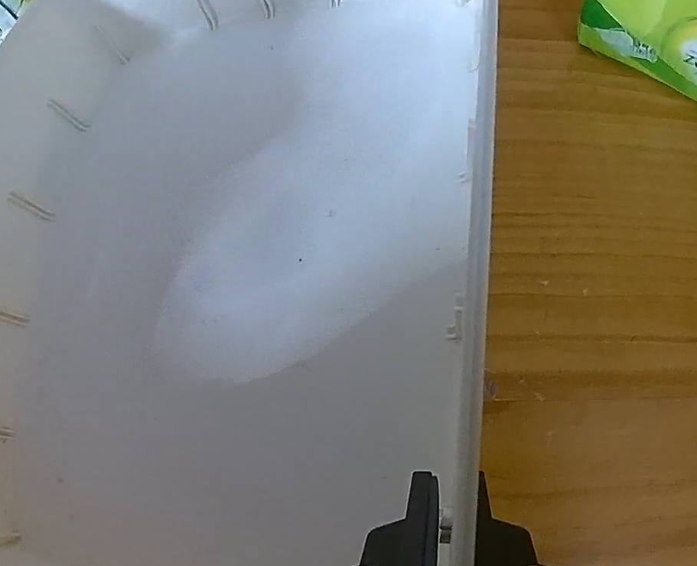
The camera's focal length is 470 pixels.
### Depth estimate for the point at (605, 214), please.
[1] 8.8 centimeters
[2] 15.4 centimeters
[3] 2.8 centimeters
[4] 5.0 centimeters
[2] 15.4 centimeters

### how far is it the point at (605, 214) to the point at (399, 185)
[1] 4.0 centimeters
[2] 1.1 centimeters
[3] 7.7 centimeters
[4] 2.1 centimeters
[3] 7.7 centimeters

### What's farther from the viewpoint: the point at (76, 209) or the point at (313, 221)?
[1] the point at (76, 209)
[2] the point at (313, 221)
[1] the point at (76, 209)

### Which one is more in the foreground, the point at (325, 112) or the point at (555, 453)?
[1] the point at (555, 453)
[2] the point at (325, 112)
[1] the point at (555, 453)

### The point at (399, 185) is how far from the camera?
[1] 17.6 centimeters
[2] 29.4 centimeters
[1] 17.6 centimeters

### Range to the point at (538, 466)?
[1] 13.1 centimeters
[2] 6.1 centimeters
[1] 13.1 centimeters

